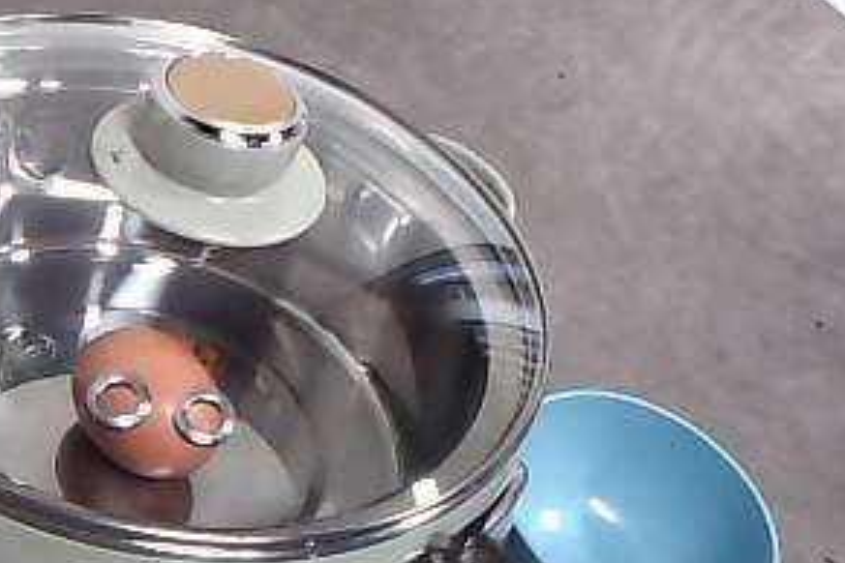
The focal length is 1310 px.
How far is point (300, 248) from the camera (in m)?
0.50
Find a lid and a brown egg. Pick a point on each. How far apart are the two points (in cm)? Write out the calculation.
Lid: pixel (15, 187), depth ≈ 45.4 cm
Brown egg: pixel (152, 404), depth ≈ 41.7 cm
Offset in the image plane ≈ 9.1 cm
Depth offset = 45.4 − 41.7 = 3.7 cm
Total distance = √(offset in the image plane² + depth offset²) = √(9.1² + 3.7²) = 9.8 cm
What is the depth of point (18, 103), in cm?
44.5
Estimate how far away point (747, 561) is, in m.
0.52
